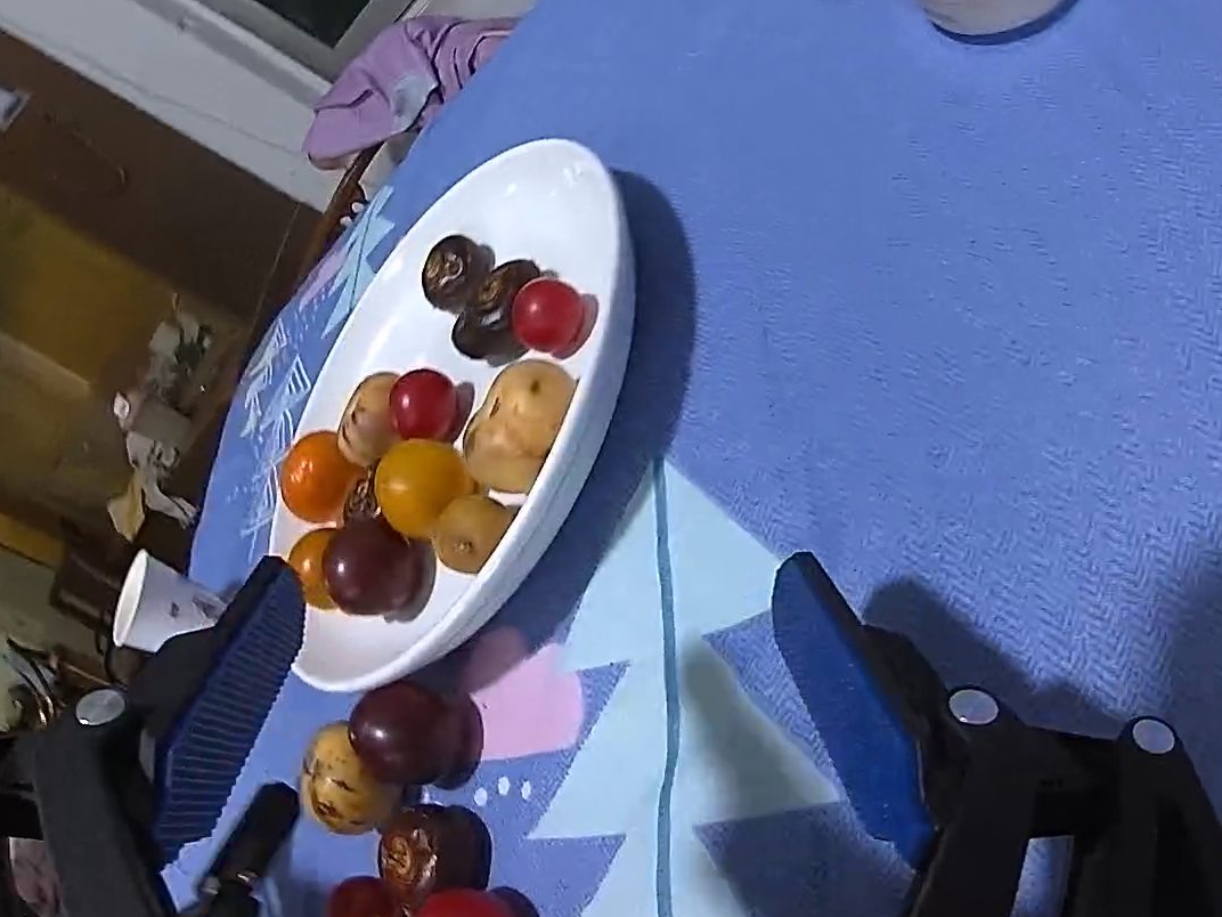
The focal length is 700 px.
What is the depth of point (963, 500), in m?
0.133
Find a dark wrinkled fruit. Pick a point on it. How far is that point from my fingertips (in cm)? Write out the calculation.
Where the fingertips would meet: at (547, 570), depth ≈ 12.9 cm
Dark wrinkled fruit: at (457, 261), depth ≈ 34.2 cm
Ahead = object depth - fingertip depth = 34.2 - 12.9 = 21.3 cm
Right of the fingertips ≈ -4.3 cm
Down from the fingertips ≈ -9.3 cm
Straight-line distance = √(ahead² + right² + down²) = √(21.3² + (-4.3)² + (-9.3)²) = 23.6 cm
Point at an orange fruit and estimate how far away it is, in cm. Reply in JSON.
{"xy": [318, 477], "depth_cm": 32.3}
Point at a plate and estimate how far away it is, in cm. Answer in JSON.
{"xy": [546, 199], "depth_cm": 31.0}
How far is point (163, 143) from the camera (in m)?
1.312
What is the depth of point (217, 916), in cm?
14.7
